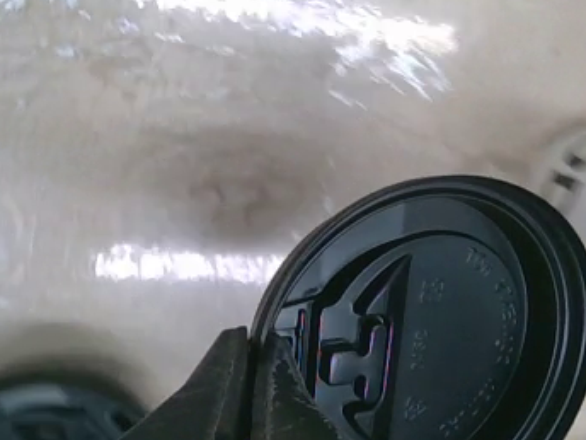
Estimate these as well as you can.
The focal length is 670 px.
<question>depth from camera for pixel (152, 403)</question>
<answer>Pixel (152, 403) sits about 0.253 metres away.</answer>
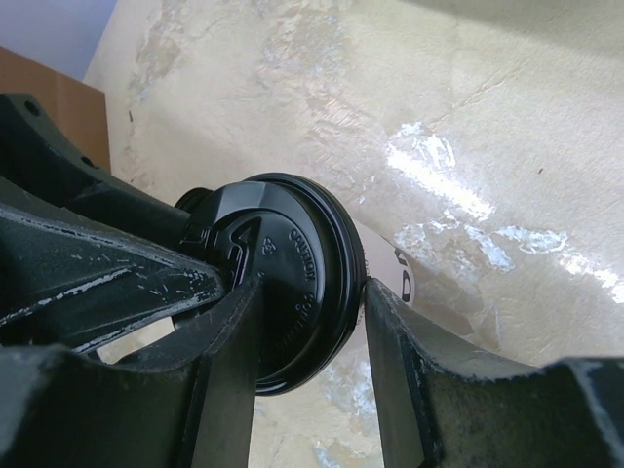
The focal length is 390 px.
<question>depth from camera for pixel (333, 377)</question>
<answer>Pixel (333, 377) sits about 0.255 metres away.</answer>
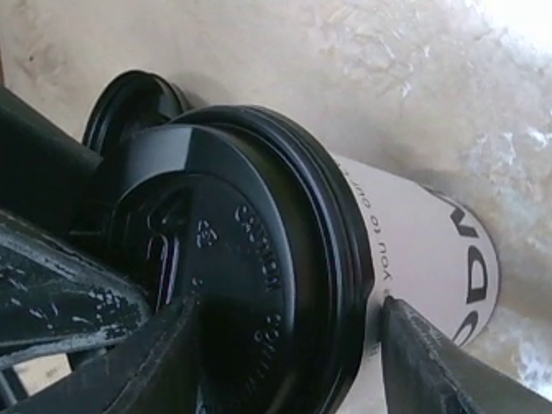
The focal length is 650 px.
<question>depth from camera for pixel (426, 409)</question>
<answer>Pixel (426, 409) sits about 0.096 metres away.</answer>
